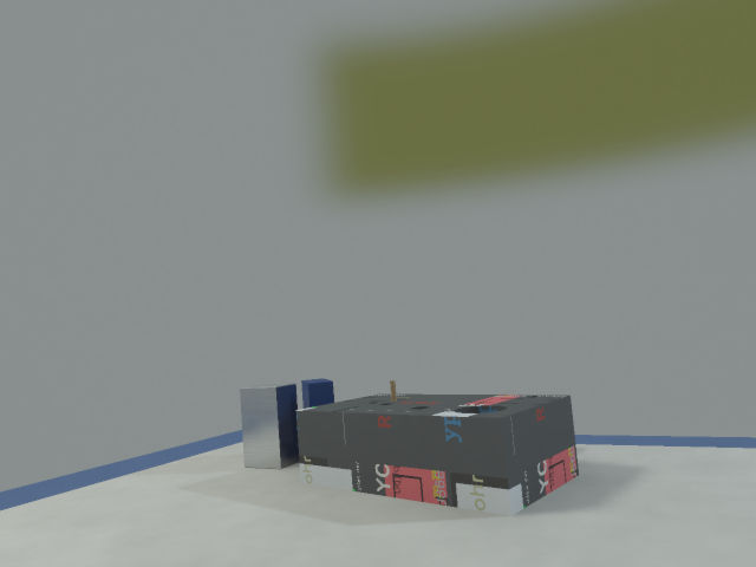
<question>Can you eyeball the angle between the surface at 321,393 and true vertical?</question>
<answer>0 degrees</answer>
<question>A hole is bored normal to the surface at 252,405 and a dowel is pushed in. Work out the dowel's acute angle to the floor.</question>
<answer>0 degrees</answer>
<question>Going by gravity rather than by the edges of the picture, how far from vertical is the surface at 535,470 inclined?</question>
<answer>0 degrees</answer>
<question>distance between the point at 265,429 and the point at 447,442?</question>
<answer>23.4 cm</answer>
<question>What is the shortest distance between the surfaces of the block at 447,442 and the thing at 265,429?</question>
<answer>5.9 cm</answer>
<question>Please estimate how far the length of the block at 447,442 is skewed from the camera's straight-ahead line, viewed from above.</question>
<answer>49 degrees</answer>
